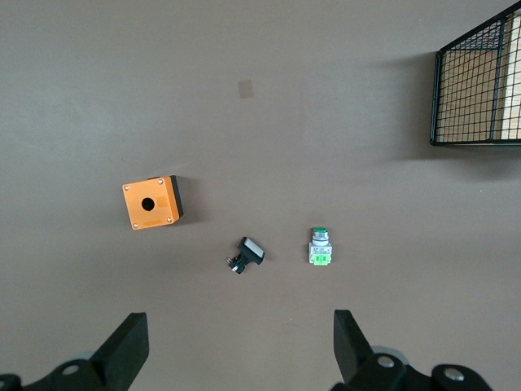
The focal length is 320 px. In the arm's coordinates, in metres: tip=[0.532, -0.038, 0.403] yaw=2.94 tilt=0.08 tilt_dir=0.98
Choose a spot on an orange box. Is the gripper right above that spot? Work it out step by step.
Orange box: at (151, 204)
Going straight down, the gripper lands at: (264, 196)
Error right in the image ≈ -0.184 m
Error up in the image ≈ 0.001 m
Image right, in the arm's axes = (cos(yaw), sin(yaw)) = (cos(2.94), sin(2.94)) = (-0.980, 0.200)
Image up, in the arm's axes = (-sin(yaw), cos(yaw)) = (-0.200, -0.980)
Move = error right × image right + error up × image up = -0.184 × (-0.980, 0.200) + 0.001 × (-0.200, -0.980) = (0.180, -0.038) m
Goal = tip + move = (0.532, -0.038) + (0.180, -0.038) = (0.712, -0.076) m
Distance to move = √(0.180² + (-0.038)²) = 0.184 m
Lined up (within 0.02 m)? 0.184 ≥ 0.02, so no
